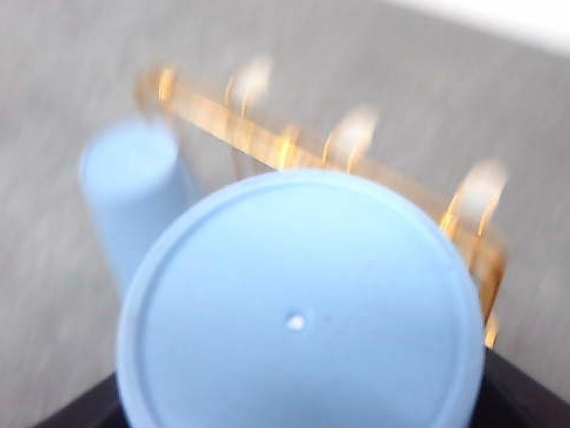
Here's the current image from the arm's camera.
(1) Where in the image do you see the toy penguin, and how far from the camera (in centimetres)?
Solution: I don't see a toy penguin.
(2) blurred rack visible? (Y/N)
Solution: Y.
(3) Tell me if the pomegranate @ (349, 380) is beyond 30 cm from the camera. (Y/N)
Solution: This image doesn't seem to have a pomegranate in it.
